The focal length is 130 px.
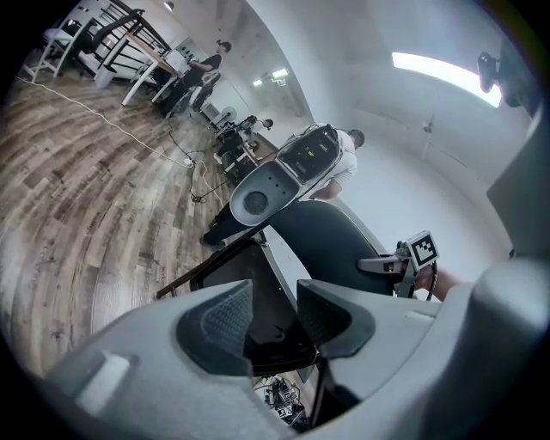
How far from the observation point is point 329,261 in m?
0.332

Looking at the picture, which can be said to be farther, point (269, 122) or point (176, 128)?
point (269, 122)

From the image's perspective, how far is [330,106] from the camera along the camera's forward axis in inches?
80.22

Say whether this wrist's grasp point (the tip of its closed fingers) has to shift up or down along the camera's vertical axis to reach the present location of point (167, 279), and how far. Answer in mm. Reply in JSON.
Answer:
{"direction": "down", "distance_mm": 341}

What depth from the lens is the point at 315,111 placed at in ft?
6.719

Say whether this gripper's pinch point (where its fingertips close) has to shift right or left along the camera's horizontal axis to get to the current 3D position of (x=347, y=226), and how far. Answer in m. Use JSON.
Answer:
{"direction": "right", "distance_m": 0.199}

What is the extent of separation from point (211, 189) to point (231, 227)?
1220mm

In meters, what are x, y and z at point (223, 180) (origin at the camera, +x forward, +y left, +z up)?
(2.671, 1.102, 0.838)

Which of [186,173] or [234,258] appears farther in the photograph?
[186,173]

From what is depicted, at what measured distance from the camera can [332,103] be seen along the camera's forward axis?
1988 mm

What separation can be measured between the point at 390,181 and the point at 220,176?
10.454 ft

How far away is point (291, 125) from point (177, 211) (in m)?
4.355

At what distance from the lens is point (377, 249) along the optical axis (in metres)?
1.430

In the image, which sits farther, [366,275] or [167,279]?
[167,279]

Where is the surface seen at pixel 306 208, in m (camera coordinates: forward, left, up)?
(0.389, -0.098, 0.030)

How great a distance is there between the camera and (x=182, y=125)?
7.636 ft

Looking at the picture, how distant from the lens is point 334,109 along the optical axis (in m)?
2.099

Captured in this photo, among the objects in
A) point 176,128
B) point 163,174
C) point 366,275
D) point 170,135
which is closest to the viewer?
point 366,275

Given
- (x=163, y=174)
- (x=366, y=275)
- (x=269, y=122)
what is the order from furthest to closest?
(x=269, y=122), (x=163, y=174), (x=366, y=275)

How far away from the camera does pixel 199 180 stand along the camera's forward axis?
1777mm

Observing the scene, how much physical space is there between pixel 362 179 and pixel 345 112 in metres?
1.750

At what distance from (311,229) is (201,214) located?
138.4 cm

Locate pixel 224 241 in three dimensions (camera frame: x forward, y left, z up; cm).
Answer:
(144.3, 57.7, -27.7)

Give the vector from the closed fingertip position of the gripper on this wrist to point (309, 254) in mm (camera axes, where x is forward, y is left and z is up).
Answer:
(250, -95, -53)

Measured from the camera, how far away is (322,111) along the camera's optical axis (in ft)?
6.808

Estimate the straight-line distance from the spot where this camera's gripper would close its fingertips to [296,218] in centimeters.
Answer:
29.5

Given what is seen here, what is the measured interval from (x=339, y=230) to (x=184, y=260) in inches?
41.51
